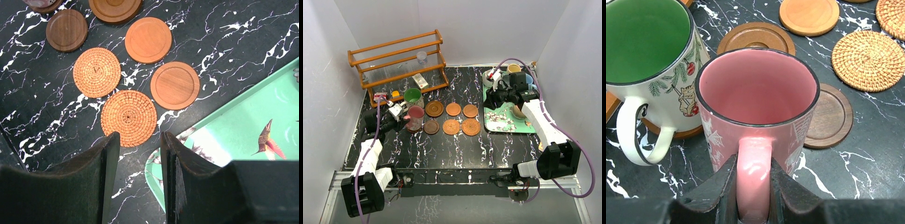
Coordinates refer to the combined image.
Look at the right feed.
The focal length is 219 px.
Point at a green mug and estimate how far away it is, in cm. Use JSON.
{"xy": [636, 38], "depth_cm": 23.2}
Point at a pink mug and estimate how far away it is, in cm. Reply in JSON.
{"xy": [758, 88], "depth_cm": 19.0}
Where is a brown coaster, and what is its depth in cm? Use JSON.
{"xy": [677, 131], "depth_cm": 26.2}
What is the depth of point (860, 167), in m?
0.25
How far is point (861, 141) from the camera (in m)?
0.26
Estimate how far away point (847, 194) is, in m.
0.24
